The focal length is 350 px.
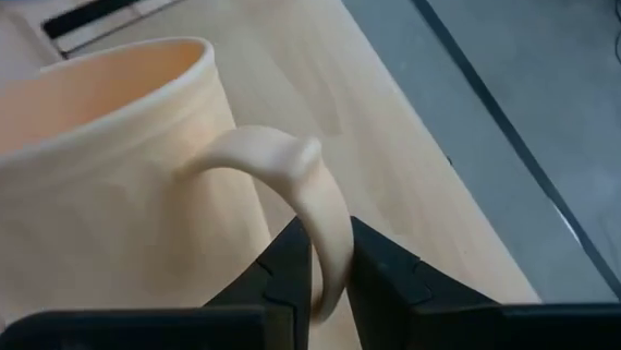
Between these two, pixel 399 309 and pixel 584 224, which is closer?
pixel 399 309

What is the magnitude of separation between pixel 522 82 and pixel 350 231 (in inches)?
78.11

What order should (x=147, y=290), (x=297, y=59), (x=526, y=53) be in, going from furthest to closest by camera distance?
1. (x=526, y=53)
2. (x=297, y=59)
3. (x=147, y=290)

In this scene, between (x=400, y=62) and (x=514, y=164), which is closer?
(x=400, y=62)

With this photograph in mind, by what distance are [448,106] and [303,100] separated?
4.761 ft

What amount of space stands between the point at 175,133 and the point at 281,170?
0.102 feet

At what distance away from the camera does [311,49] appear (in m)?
0.271

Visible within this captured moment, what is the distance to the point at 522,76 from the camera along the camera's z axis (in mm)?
1736

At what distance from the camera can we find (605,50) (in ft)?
6.409

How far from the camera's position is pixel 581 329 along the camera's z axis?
37 mm

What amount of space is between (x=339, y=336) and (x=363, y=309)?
18.4 cm

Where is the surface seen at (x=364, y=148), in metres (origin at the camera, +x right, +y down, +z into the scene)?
(0.041, -0.020, 0.276)

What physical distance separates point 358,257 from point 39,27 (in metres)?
0.412

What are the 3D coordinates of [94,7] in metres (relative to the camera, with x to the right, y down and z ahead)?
(-0.224, -0.174, 0.357)

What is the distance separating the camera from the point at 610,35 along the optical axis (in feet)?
6.505

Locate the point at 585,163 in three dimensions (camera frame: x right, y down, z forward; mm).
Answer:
(1365, -60, 1789)

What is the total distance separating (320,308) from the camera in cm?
9.0

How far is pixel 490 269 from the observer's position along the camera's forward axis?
301 millimetres

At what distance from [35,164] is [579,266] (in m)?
2.113

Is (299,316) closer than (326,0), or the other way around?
(299,316)

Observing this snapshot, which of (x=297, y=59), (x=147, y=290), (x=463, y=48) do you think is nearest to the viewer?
(x=147, y=290)

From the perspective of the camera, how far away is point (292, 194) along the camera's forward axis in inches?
3.19

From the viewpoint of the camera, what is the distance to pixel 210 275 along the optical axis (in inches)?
4.62
